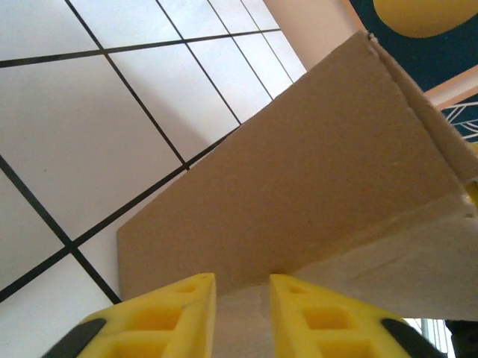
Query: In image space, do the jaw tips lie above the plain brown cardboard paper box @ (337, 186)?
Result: no
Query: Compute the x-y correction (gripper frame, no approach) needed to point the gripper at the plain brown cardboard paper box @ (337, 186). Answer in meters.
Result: right by 0.026 m; up by 0.035 m
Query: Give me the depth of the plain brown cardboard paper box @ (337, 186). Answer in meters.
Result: about 0.080 m
